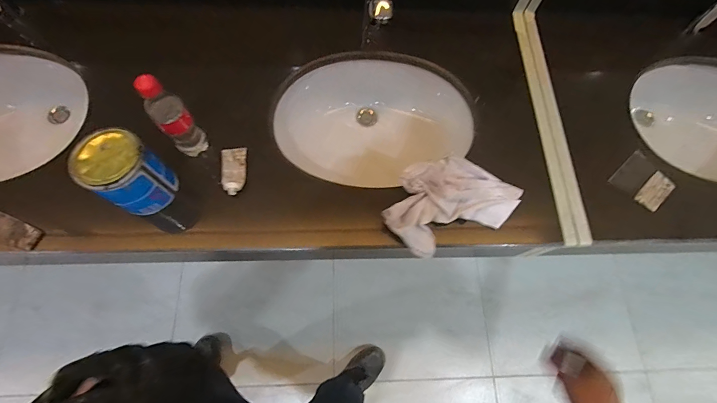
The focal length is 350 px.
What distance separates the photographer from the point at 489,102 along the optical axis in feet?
3.72

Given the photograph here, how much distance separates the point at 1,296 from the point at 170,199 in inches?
44.98

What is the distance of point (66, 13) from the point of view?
2.886 ft

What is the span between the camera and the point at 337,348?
4.418ft

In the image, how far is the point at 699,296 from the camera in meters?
1.52

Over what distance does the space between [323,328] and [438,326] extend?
0.46 m

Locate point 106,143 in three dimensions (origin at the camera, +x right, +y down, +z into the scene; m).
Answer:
(-0.392, -0.090, 0.537)

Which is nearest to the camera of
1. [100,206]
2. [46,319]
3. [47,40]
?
[100,206]

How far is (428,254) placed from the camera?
64.4cm

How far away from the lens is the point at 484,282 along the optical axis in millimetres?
1414

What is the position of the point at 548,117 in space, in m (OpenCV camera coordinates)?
(0.408, -0.181, 0.743)

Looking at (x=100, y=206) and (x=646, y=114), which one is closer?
(x=100, y=206)

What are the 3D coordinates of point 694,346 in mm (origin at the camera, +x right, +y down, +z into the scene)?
(1470, 635, 1511)

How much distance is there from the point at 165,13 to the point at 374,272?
1160 millimetres

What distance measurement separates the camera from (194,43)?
3.743ft

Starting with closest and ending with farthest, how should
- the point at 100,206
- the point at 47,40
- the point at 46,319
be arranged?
the point at 100,206 < the point at 47,40 < the point at 46,319

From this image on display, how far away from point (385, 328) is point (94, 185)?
1160 mm

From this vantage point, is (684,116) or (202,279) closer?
(684,116)

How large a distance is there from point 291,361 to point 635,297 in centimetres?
149.7

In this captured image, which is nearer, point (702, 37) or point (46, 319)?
point (702, 37)

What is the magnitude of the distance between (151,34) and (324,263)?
3.224 ft

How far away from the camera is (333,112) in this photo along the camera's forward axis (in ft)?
3.03

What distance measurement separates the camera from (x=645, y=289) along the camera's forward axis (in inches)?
59.66
